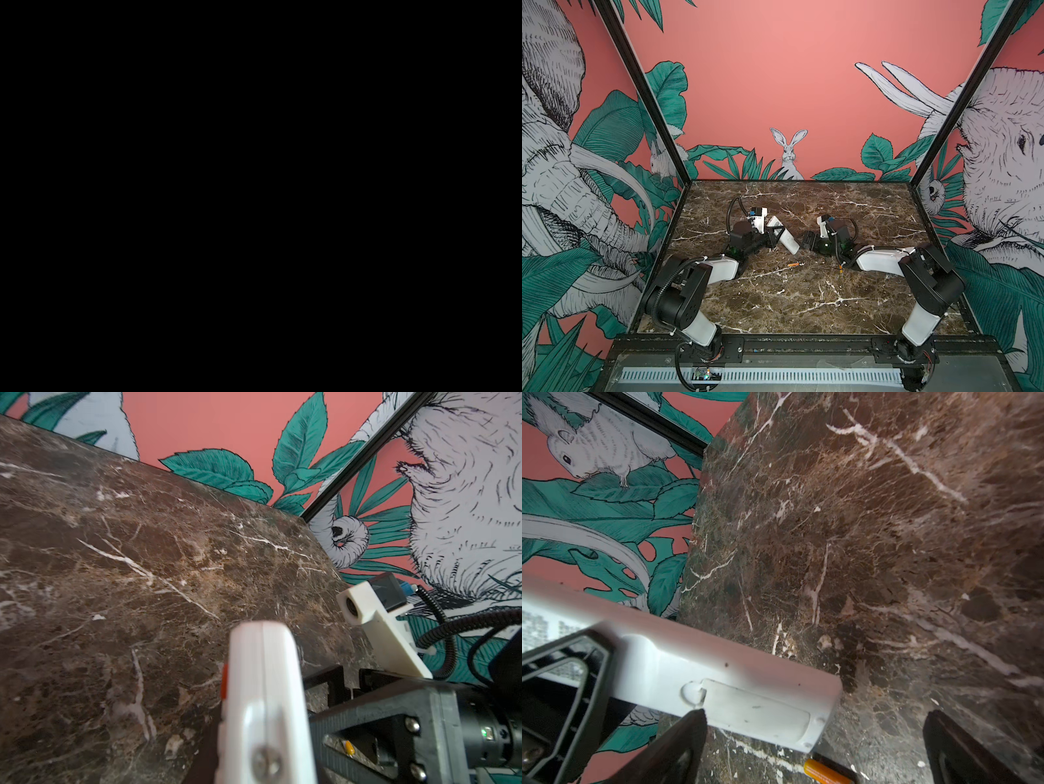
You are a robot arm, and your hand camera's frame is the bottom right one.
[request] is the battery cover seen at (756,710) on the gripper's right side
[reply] no
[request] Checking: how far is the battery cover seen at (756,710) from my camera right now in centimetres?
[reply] Relative to the camera, the battery cover seen at (756,710) sits at a depth of 11.9 cm.
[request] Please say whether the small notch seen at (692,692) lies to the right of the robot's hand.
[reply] no
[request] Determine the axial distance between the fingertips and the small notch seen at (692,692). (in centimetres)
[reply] Along the tool axis, the small notch seen at (692,692) sits beyond the tool tip by 2.1 cm.
